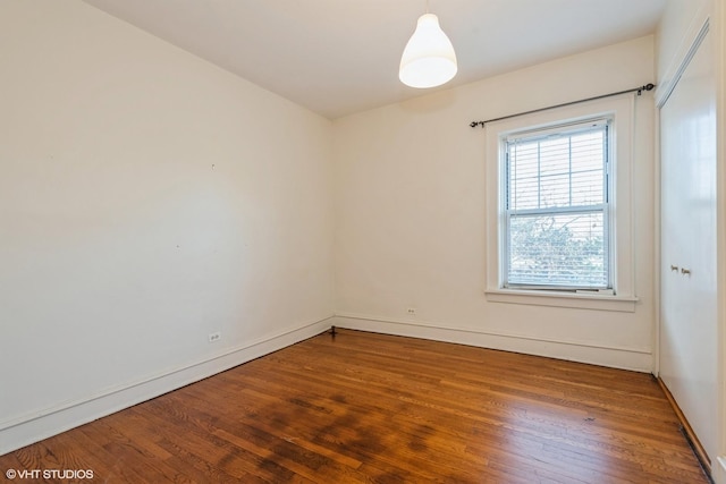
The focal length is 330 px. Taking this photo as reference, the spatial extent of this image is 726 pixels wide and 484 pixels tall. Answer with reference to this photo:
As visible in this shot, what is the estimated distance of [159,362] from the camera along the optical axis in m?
2.60

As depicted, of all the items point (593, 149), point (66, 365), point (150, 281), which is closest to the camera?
point (66, 365)

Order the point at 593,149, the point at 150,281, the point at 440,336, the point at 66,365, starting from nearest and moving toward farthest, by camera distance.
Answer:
1. the point at 66,365
2. the point at 150,281
3. the point at 593,149
4. the point at 440,336

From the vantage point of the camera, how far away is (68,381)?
2125 mm

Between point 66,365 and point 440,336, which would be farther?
point 440,336

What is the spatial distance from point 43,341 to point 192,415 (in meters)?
1.02

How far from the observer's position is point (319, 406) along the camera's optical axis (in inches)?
92.0

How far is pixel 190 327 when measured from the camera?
284 cm

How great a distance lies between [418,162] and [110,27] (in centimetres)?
298

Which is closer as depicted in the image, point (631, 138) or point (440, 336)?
point (631, 138)

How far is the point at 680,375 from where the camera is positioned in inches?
83.1

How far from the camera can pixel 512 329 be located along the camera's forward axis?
3363 millimetres

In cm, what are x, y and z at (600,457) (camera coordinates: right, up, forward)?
(126, -115, 173)

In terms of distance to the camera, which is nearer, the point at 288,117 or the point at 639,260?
the point at 639,260

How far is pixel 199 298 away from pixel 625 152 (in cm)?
396

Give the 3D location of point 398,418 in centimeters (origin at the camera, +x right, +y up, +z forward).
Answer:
(23, -116, 214)

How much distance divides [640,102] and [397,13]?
2.19 meters

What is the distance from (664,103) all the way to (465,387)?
268 centimetres

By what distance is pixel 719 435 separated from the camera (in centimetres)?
147

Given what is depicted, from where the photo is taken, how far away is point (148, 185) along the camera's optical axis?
2.56 metres

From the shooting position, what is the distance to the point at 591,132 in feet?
10.0

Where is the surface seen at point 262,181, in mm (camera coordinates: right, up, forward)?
(-1091, 653, 3543)

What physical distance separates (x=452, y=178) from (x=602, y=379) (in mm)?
2311
